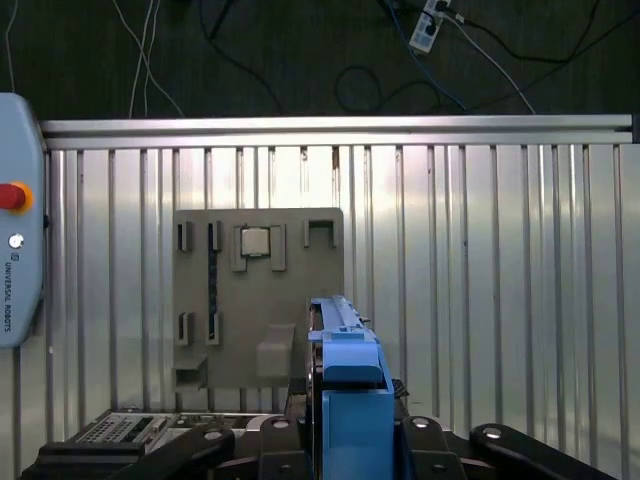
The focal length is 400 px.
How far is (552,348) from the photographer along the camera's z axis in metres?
0.497

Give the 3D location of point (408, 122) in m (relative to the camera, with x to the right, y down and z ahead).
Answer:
(0.114, -0.153, 0.498)

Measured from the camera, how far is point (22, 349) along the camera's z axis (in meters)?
0.486

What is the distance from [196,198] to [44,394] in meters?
0.307

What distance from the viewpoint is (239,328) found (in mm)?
482

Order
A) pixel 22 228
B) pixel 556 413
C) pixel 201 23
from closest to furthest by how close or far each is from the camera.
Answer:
1. pixel 22 228
2. pixel 556 413
3. pixel 201 23

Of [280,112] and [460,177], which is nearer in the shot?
[460,177]

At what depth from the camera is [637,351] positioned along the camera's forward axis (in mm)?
498

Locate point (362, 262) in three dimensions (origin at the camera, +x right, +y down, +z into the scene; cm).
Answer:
(5.6, 2.2, 49.6)

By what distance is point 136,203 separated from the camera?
0.493 meters

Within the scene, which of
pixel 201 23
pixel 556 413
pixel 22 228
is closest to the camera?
pixel 22 228

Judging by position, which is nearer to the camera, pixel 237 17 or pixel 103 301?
pixel 103 301

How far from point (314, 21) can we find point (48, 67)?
3.035 feet

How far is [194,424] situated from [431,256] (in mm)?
343

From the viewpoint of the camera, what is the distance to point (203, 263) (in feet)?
1.585

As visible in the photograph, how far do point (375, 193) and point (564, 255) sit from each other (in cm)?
25.4

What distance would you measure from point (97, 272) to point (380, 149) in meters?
0.385

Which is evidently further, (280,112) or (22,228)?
(280,112)

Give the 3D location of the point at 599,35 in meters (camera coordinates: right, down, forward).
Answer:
(0.990, -0.735, 1.379)

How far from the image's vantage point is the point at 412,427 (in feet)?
0.370

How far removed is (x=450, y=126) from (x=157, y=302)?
0.427 m

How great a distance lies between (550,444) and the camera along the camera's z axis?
19.45 inches

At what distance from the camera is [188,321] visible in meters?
0.465
